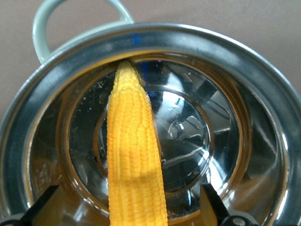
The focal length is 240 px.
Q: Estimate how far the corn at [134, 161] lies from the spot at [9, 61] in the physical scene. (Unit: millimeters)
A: 206
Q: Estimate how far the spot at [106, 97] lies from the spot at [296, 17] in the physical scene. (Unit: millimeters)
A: 234
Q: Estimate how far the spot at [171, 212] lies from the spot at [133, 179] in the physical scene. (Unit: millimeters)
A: 139
